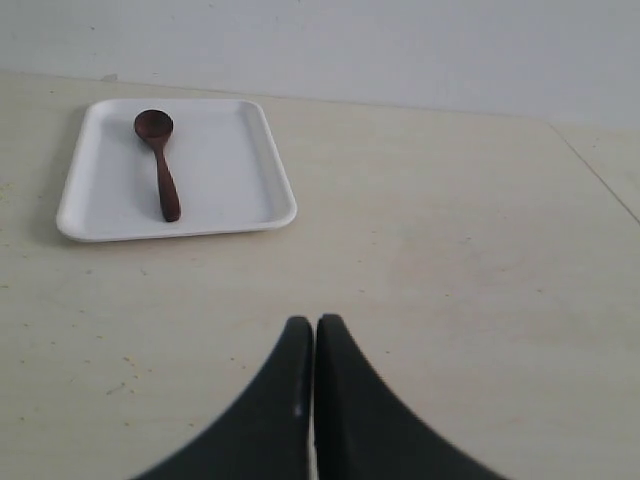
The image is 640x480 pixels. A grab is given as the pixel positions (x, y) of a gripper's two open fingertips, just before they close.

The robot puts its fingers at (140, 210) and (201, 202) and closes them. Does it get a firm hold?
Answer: No

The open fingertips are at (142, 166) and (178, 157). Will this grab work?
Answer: Yes

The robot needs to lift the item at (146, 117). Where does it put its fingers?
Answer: [[144, 166], [178, 165]]

